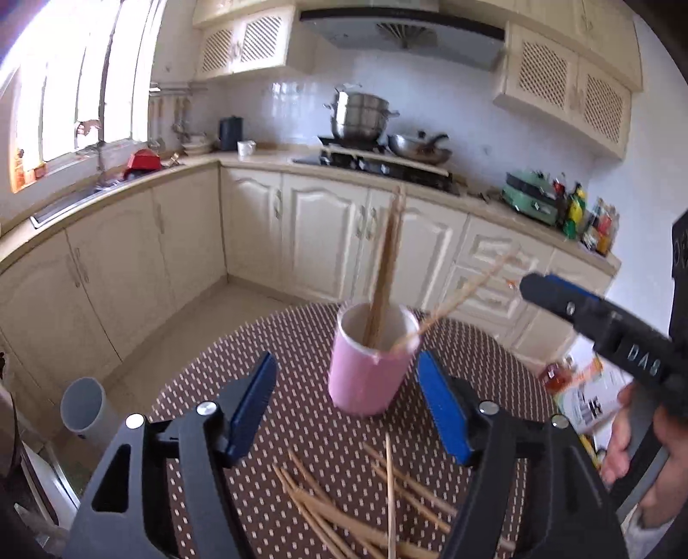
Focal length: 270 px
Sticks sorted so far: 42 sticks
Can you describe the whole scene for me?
A round table with a dotted cover stands in a kitchen, holding a pink cup with sticks in it and more sticks lying loose. Dark gripper jaws with blue pads reach in from the bottom, and a hand holds another black gripper tool on the right. Behind the table, cream cabinets and a counter run around the room, with pots on the stove under a range hood.
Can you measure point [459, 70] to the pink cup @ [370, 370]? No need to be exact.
about 1723 mm
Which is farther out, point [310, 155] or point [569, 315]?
point [310, 155]
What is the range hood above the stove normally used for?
It draws away smoke, steam and smells from cooking.
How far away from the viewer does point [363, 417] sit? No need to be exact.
about 295 mm
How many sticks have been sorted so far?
42 sticks
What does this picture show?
It shows a kitchen seen from behind a gripper, with sticks and a cup on a patterned table in front of it.
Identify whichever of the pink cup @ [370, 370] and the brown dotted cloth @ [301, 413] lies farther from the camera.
the brown dotted cloth
